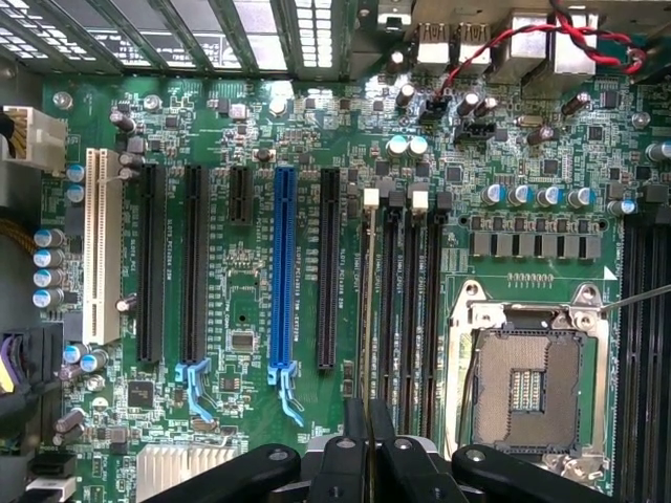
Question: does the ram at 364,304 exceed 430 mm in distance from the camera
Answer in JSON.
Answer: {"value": false}

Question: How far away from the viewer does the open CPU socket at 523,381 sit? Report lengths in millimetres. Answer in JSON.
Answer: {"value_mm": 194}

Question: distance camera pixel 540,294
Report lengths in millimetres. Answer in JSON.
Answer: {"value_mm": 195}

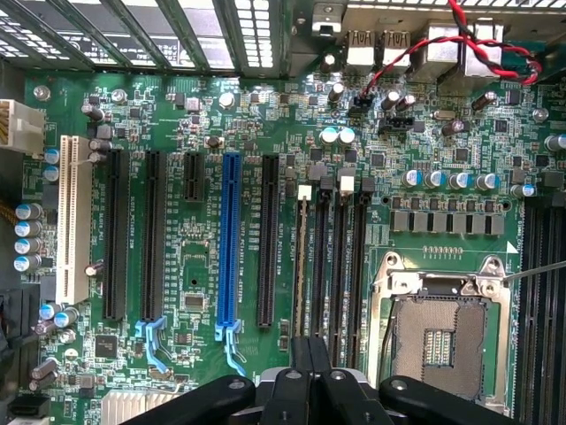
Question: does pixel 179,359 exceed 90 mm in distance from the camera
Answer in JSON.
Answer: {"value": true}

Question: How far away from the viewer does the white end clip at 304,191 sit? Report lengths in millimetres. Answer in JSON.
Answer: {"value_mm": 170}

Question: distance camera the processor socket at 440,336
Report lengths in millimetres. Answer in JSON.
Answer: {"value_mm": 191}

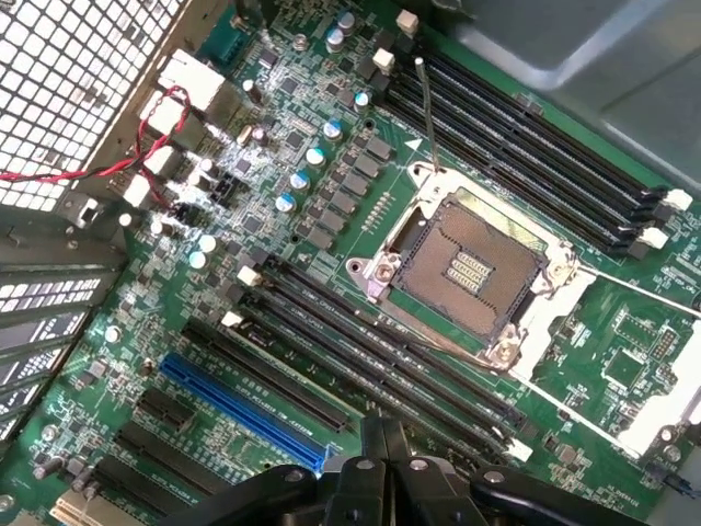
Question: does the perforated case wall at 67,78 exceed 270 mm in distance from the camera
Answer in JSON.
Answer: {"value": false}

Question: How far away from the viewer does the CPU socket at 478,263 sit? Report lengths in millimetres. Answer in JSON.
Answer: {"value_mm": 212}

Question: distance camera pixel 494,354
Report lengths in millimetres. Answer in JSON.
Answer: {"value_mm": 207}

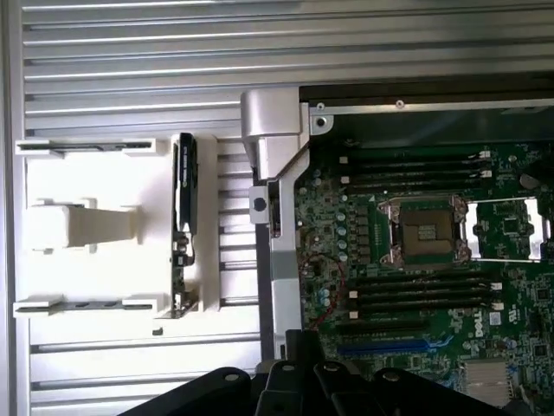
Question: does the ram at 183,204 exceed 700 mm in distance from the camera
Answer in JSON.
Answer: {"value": false}

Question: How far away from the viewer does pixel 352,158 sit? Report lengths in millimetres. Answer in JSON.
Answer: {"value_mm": 361}

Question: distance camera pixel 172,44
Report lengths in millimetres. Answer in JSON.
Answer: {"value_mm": 388}

